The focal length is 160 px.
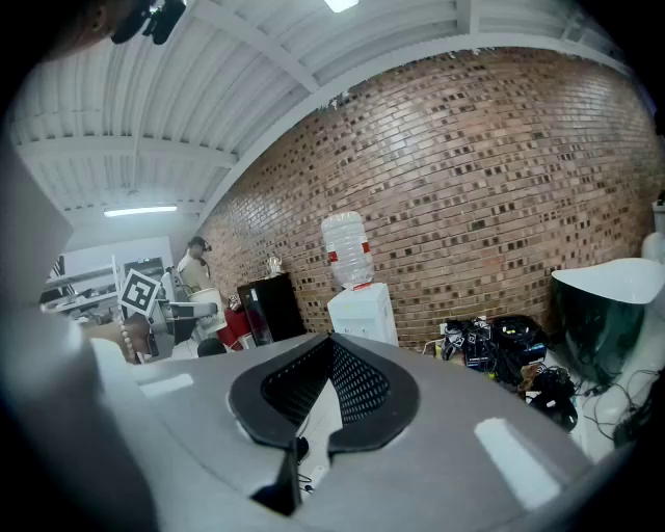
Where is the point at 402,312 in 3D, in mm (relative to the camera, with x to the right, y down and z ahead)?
(521, 372, 1087)

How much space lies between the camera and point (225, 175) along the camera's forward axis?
2.21 metres

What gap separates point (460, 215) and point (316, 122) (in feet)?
4.62

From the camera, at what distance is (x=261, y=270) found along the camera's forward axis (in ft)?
5.96

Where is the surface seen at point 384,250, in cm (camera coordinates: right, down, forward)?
(37.1, -8.3, 108.2)

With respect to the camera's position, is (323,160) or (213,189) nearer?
(323,160)

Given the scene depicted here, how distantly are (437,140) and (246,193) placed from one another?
204.2 centimetres

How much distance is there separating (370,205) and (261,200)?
4.106ft

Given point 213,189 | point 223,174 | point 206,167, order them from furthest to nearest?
point 213,189
point 223,174
point 206,167

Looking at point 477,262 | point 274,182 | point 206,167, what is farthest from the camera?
point 206,167

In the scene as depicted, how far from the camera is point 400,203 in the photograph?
0.97 meters

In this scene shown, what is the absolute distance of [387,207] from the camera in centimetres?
101.9

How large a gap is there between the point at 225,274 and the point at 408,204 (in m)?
2.81

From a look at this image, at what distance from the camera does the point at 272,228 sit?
159.5cm

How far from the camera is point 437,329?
0.97 metres

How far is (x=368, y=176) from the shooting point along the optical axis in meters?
1.04

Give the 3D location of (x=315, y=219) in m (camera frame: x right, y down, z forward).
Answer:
(-0.150, -0.368, 1.317)

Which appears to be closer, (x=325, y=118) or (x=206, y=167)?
(x=325, y=118)

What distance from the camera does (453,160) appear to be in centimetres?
74.6

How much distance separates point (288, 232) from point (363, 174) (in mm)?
867

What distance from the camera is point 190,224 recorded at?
9.443ft

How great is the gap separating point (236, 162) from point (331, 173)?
1753mm

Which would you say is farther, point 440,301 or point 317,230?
point 317,230
